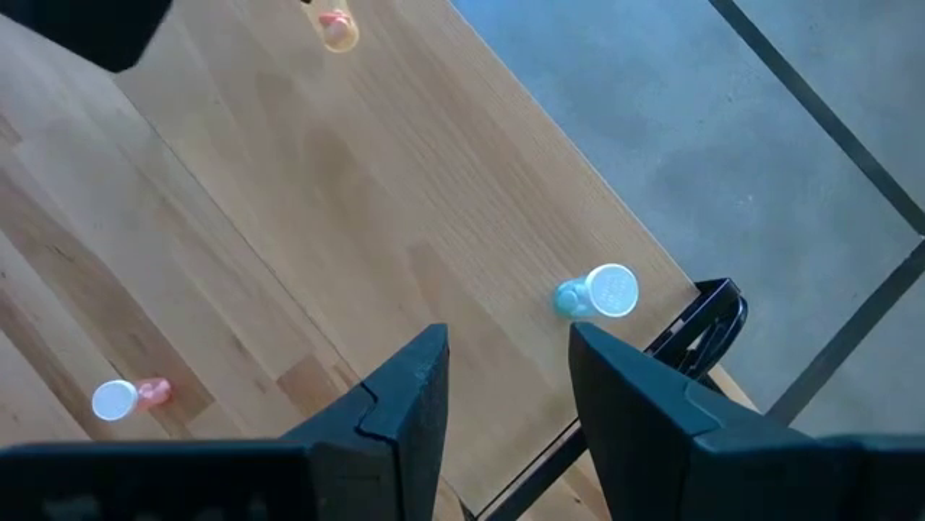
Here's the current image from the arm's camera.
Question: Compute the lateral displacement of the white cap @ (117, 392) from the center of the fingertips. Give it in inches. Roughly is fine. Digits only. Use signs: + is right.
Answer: -10

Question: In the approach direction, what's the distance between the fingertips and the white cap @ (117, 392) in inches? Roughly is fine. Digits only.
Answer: 7

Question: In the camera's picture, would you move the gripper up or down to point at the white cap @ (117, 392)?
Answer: down

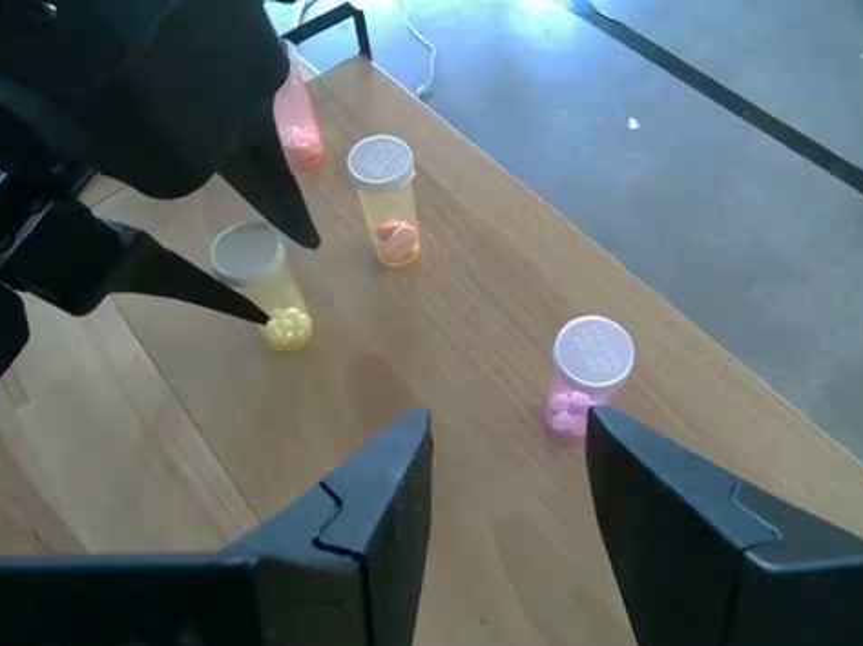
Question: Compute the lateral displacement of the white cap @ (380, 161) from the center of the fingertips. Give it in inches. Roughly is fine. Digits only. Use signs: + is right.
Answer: -2

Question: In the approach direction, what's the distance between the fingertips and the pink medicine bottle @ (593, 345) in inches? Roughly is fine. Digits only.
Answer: 3

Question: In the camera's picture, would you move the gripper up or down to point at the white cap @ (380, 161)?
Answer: up

